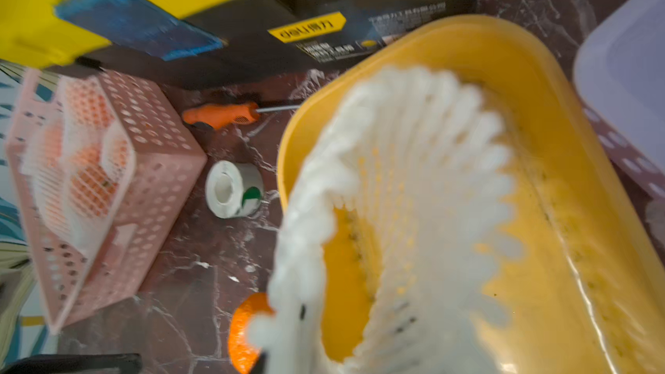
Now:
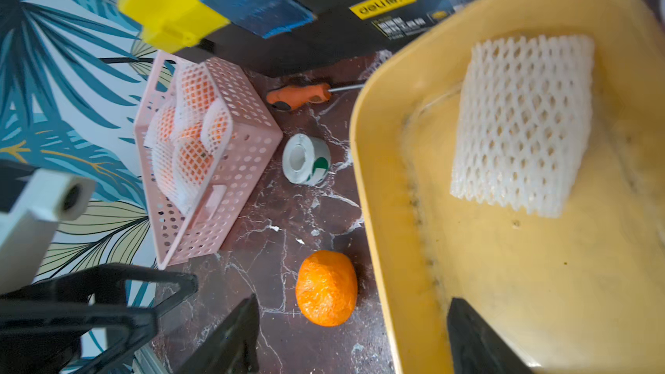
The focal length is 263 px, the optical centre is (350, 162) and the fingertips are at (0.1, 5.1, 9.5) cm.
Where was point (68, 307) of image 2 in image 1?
out of view
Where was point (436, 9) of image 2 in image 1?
[365, 38]
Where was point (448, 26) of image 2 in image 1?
[374, 62]
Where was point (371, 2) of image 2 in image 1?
[292, 27]
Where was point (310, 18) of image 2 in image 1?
[219, 43]
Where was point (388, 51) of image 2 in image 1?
[319, 71]
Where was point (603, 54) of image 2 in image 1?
[521, 99]
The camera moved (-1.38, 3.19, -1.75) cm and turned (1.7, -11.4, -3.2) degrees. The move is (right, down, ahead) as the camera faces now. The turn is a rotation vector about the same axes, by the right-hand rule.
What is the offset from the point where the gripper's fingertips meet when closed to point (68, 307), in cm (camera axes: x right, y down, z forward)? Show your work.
In image 1: out of view, so can't triangulate
Depth by eye ≈ 14.2 cm
Right of the camera ≈ -15.3 cm
Down from the camera ≈ 7.3 cm
From the fingertips = (right, down, depth) - fingertips = (-15.3, 7.3, 14.2) - (0.1, 5.1, 9.5) = (-15.4, 2.2, 4.7) cm
Would closing now pinch that exact spot? no
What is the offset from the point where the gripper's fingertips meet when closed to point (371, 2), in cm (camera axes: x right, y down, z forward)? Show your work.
In image 1: (292, 27)
Lens distortion: small, but non-square pixels can throw off triangulation
Depth by eye ≈ 18.7 cm
Right of the camera ≈ 1.5 cm
Down from the camera ≈ -10.6 cm
From the fingertips = (right, down, depth) - fingertips = (1.5, -10.6, 18.7) - (0.1, 5.1, 9.5) = (1.4, -15.7, 9.2) cm
Would closing now pinch that exact spot? no
